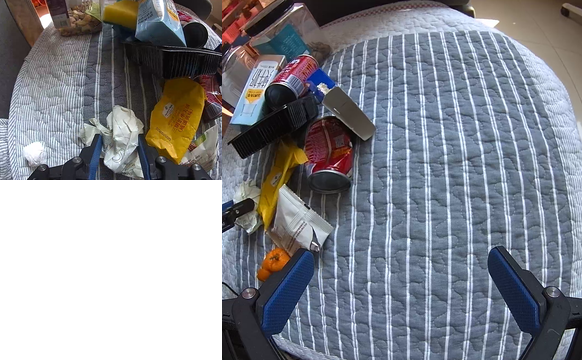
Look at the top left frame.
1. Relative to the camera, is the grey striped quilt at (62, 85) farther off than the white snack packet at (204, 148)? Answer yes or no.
Yes.
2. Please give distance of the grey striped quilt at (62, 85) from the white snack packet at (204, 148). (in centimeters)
19.6 cm.
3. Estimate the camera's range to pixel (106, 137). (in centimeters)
11.3 cm.
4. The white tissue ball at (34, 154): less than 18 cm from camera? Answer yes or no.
Yes.
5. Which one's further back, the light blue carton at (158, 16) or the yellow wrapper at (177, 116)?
The yellow wrapper.
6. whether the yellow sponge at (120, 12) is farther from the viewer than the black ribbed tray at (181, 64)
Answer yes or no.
Yes.
